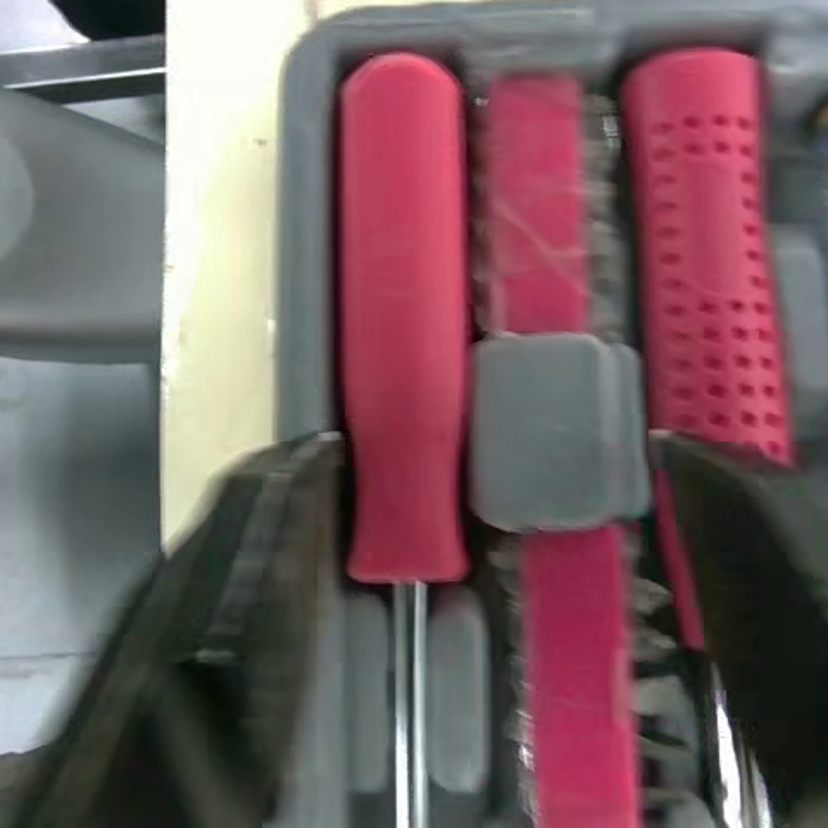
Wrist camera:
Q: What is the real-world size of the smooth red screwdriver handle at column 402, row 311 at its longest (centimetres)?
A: 8.7
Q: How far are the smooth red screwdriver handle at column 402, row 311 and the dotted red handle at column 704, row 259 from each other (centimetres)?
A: 5.0
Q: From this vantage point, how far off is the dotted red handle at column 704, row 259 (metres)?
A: 0.111
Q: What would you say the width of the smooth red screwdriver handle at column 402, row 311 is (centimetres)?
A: 2.2
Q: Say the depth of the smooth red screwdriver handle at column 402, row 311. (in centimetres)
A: 11.2
